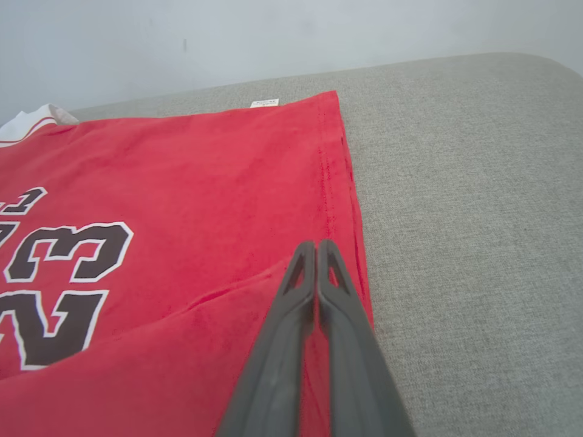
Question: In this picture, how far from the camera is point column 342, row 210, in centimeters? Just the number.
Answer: 18.2

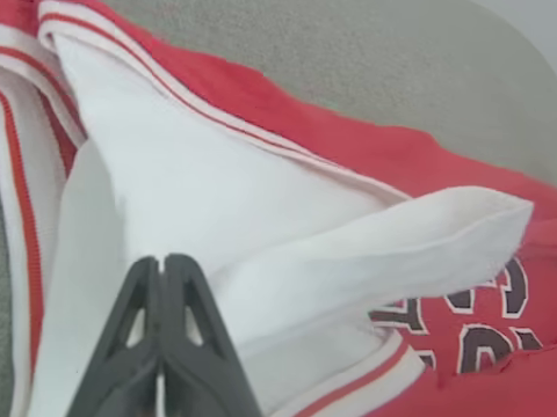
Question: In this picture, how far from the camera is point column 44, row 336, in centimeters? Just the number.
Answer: 13.4

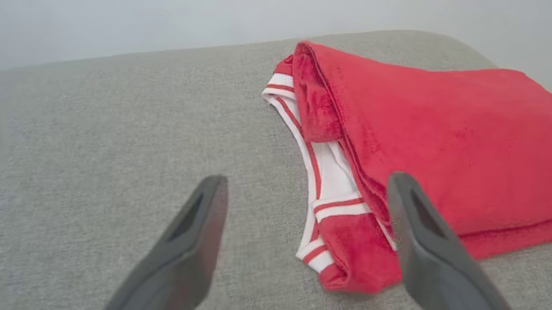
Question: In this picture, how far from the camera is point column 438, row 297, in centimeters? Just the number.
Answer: 7.5

